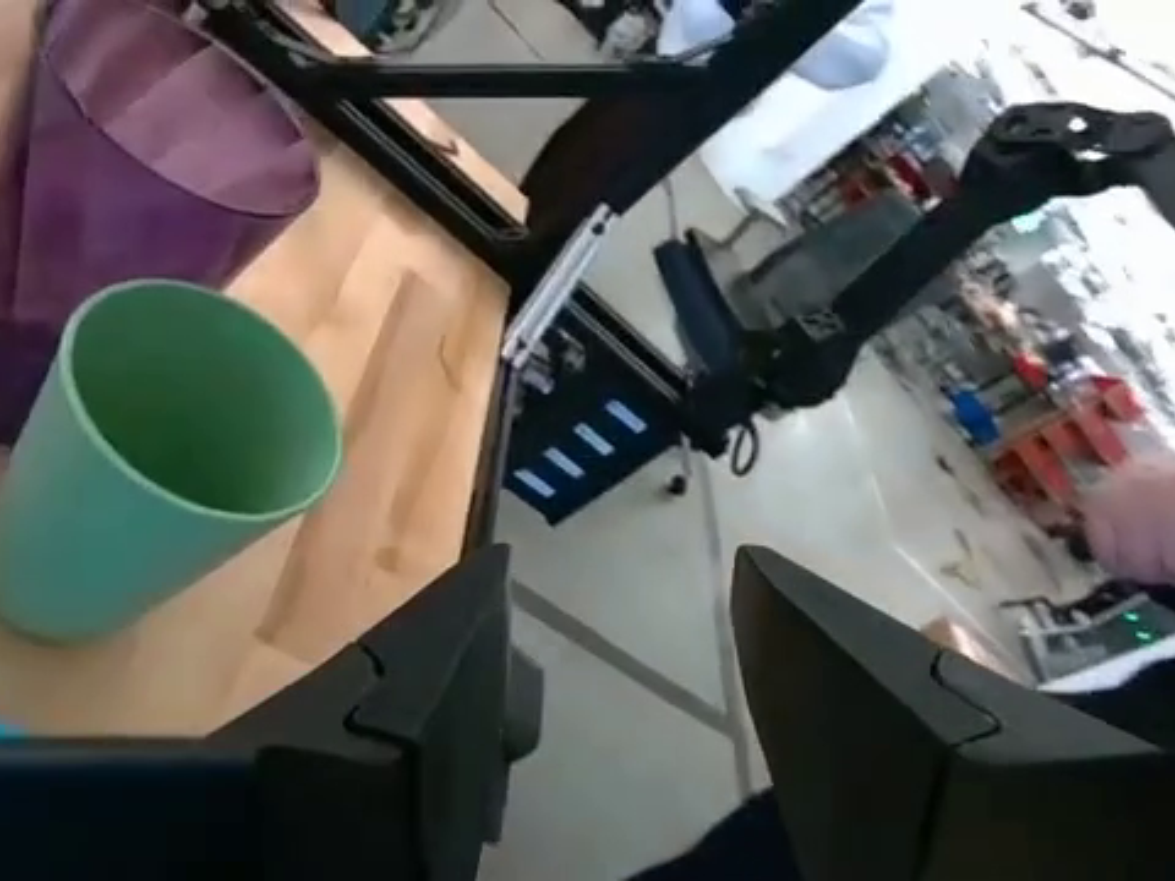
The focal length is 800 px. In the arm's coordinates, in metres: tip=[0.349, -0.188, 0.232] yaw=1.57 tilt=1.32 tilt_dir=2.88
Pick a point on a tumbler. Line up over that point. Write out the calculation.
Tumbler: pixel (118, 170)
Going straight down, the gripper lands: below the picture
Error right in the picture ≈ -0.097 m
Error up in the picture ≈ 0.148 m
Picture right, in the arm's axes = (cos(yaw), sin(yaw)) = (cos(1.57), sin(1.57)) = (0.001, 1.000)
Picture up, in the arm's axes = (-sin(yaw), cos(yaw)) = (-1.000, 0.001)
Move = error right · picture right + error up · picture up = -0.097 · (0.001, 1.000) + 0.148 · (-1.000, 0.001) = (-0.148, -0.097) m
Target = tip + move = (0.349, -0.188) + (-0.148, -0.097) = (0.201, -0.285) m
Length of the move = √((-0.148)² + (-0.097)²) = 0.177 m
Already lined up (within 0.02 m)? 0.177 ≥ 0.02, so no
